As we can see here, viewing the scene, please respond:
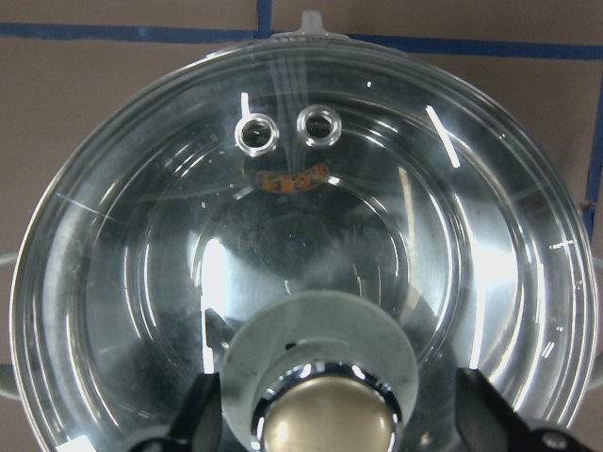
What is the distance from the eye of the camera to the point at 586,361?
0.604 feet

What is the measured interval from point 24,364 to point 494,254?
0.202m

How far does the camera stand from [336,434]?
0.392ft

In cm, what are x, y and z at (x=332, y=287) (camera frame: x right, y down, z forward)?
(1.3, 3.4, 22.6)

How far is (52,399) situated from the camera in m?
0.174

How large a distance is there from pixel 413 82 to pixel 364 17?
14.2cm

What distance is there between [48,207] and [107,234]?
0.084 ft

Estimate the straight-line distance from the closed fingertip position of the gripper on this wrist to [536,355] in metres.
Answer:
0.096

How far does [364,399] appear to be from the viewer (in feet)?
0.398

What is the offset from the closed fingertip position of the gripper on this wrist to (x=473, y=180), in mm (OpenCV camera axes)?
(61, -79, 29)

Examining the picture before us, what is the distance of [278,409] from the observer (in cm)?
12.2

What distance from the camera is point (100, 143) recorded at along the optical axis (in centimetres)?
16.3

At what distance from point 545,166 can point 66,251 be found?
0.192 m

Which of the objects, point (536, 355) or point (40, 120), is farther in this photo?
point (40, 120)

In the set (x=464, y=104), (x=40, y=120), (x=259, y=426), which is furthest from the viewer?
(x=40, y=120)

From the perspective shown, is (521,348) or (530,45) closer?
(521,348)

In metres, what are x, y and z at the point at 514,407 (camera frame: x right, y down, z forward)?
(0.094, 0.083, 0.196)

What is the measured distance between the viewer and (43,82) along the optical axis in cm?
28.3

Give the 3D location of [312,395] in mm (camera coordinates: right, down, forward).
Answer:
(1, 48, 121)

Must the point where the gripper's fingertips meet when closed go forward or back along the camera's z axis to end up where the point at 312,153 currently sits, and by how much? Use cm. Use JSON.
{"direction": "forward", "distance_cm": 4.0}

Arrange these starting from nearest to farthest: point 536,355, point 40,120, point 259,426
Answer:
point 259,426 → point 536,355 → point 40,120

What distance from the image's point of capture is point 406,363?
151mm

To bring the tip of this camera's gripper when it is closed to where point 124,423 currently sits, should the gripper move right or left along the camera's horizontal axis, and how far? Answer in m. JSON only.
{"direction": "left", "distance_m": 0.092}

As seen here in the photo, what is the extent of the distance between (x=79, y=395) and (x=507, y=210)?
7.67 inches

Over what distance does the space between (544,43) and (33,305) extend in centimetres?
33.4

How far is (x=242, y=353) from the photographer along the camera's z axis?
14.7 centimetres
